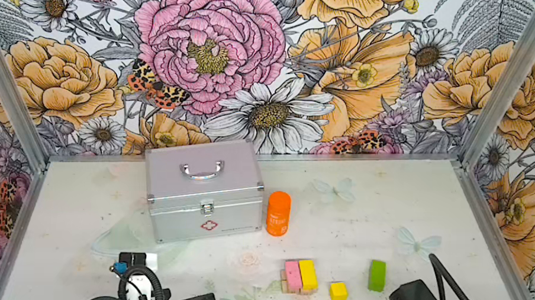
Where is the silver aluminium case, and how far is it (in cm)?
(202, 191), 98.0 cm
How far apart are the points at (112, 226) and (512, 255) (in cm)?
97.6
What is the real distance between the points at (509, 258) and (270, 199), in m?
0.607
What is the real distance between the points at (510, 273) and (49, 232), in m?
1.098
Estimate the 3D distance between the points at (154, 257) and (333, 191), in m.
0.655
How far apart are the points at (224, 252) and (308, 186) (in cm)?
29.5
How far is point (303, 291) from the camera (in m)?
0.950
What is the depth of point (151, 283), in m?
0.539
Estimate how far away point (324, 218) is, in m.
1.109
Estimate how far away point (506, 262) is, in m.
1.087
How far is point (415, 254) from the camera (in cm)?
104.6
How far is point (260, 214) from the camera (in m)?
1.031
